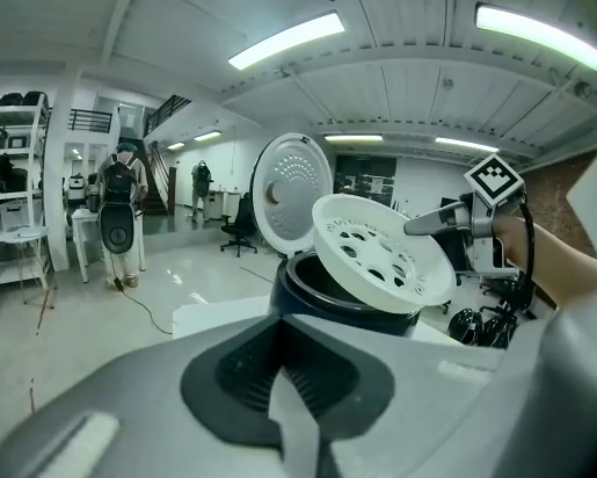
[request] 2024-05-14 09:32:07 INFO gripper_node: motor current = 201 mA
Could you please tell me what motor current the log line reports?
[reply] The log line reports a motor current of 201 mA.
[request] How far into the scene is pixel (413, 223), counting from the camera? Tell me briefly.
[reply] Pixel (413, 223) appears at a camera distance of 268 millimeters.
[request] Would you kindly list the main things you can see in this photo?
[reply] There is a white basket with holes, a dark pot with an open lid, grippers, a black-and-white marker, an office chair, shelves, stairs, people and ceiling lights.
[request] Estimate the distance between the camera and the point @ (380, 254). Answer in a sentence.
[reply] The point @ (380, 254) has a depth from the camera of 259 millimeters.
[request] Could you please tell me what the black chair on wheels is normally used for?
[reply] Sitting on
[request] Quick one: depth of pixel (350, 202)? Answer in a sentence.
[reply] From where the picture was taken, pixel (350, 202) is about 298 millimeters away.
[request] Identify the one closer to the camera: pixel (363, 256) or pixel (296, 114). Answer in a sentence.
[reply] Comparing pixel (363, 256) with pixel (296, 114), the nearer to the camera is pixel (363, 256).
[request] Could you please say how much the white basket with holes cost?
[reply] I can't tell its price from the photo.
